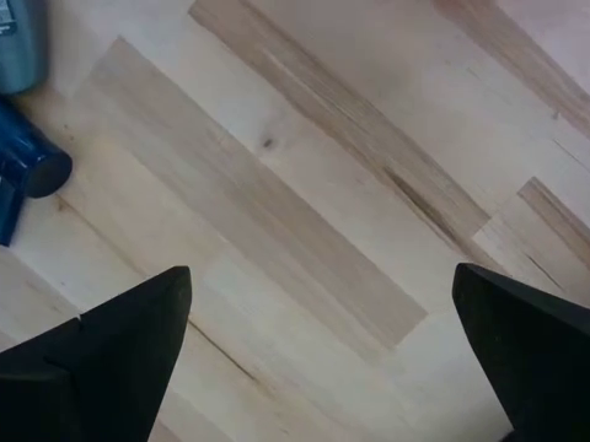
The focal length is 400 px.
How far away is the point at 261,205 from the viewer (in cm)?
21.1

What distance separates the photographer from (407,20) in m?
0.193

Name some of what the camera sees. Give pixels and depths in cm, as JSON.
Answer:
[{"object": "desk", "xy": [370, 184], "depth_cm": 20.6}]

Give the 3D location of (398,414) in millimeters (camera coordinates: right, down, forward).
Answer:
(58, 108, 223)

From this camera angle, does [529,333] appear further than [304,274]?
No

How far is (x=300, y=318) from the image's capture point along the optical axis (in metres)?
0.219

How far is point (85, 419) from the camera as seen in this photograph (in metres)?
0.061

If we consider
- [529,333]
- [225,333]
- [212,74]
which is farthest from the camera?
[225,333]

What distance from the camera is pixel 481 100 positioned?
19.6 cm

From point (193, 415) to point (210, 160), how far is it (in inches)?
5.81

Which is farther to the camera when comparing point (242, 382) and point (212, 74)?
point (242, 382)

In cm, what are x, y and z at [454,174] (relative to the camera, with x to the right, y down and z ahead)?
(8.0, -2.3, 20.2)

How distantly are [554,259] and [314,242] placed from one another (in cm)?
12.4

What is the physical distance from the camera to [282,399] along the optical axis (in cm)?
22.7

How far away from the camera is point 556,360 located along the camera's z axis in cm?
7.2

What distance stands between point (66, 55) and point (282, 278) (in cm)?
16.1

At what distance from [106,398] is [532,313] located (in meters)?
0.080

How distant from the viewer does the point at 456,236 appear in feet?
0.678
